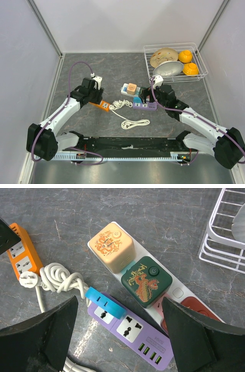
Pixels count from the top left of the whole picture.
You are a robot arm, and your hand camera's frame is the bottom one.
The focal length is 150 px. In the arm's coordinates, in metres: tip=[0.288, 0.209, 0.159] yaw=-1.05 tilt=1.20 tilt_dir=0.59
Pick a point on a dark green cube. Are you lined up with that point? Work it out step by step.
Dark green cube: at (145, 282)
Going straight down, the gripper lands at: (131, 313)
Error right in the picture ~ 0.026 m
Error up in the picture ~ 0.036 m
Picture right, in the arm's axes = (cos(yaw), sin(yaw)) = (cos(-1.05), sin(-1.05)) = (0.498, -0.867)
Picture up, in the arm's axes = (-sin(yaw), cos(yaw)) = (0.867, 0.498)
Move = error right * picture right + error up * picture up = 0.026 * (0.498, -0.867) + 0.036 * (0.867, 0.498) = (0.044, -0.005) m
Target = tip + move = (0.288, 0.209) + (0.044, -0.005) = (0.332, 0.204) m
Distance to move = sqrt(0.044**2 + (-0.005)**2) = 0.044 m
Lined up (within 0.02 m)? 0.044 >= 0.02, so no
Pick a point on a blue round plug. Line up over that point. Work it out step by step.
Blue round plug: at (105, 302)
Going straight down, the gripper lands at: (131, 313)
Error right in the picture ~ -0.030 m
Error up in the picture ~ 0.009 m
Picture right, in the arm's axes = (cos(yaw), sin(yaw)) = (cos(-1.05), sin(-1.05)) = (0.498, -0.867)
Picture up, in the arm's axes = (-sin(yaw), cos(yaw)) = (0.867, 0.498)
Move = error right * picture right + error up * picture up = -0.030 * (0.498, -0.867) + 0.009 * (0.867, 0.498) = (-0.007, 0.030) m
Target = tip + move = (0.288, 0.209) + (-0.007, 0.030) = (0.281, 0.239) m
Distance to move = sqrt((-0.007)**2 + 0.030**2) = 0.031 m
Lined up before the move (within 0.02 m)? 0.031 >= 0.02, so no
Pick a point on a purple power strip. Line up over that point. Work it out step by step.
Purple power strip: at (134, 335)
Going straight down, the gripper lands at: (131, 313)
Error right in the picture ~ 0.003 m
Error up in the picture ~ -0.035 m
Picture right, in the arm's axes = (cos(yaw), sin(yaw)) = (cos(-1.05), sin(-1.05)) = (0.498, -0.867)
Picture up, in the arm's axes = (-sin(yaw), cos(yaw)) = (0.867, 0.498)
Move = error right * picture right + error up * picture up = 0.003 * (0.498, -0.867) + (-0.035) * (0.867, 0.498) = (-0.029, -0.020) m
Target = tip + move = (0.288, 0.209) + (-0.029, -0.020) = (0.259, 0.189) m
Distance to move = sqrt((-0.029)**2 + (-0.020)**2) = 0.035 m
Lined up before the move (within 0.02 m)? 0.035 >= 0.02, so no
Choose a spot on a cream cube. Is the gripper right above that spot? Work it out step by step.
Cream cube: at (112, 246)
Going straight down, the gripper lands at: (131, 313)
Error right in the picture ~ -0.022 m
Error up in the picture ~ 0.096 m
Picture right, in the arm's axes = (cos(yaw), sin(yaw)) = (cos(-1.05), sin(-1.05)) = (0.498, -0.867)
Picture up, in the arm's axes = (-sin(yaw), cos(yaw)) = (0.867, 0.498)
Move = error right * picture right + error up * picture up = -0.022 * (0.498, -0.867) + 0.096 * (0.867, 0.498) = (0.072, 0.067) m
Target = tip + move = (0.288, 0.209) + (0.072, 0.067) = (0.360, 0.276) m
Distance to move = sqrt(0.072**2 + 0.067**2) = 0.098 m
Lined up (within 0.02 m)? 0.098 >= 0.02, so no
